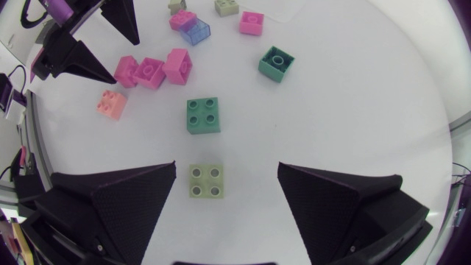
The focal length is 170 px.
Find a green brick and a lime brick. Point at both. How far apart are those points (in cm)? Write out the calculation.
Green brick: pixel (204, 115), depth ~ 15.9 cm
Lime brick: pixel (207, 180), depth ~ 13.9 cm
Offset across the image ~ 5.7 cm
Depth offset = 15.9 - 13.9 = 2.0 cm
Straight-line distance = sqrt(offset across the image**2 + depth offset**2) = sqrt(5.7**2 + 2.0**2) = 6.0 cm
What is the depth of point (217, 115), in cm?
15.7
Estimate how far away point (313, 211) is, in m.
0.06
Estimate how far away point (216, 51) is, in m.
0.21
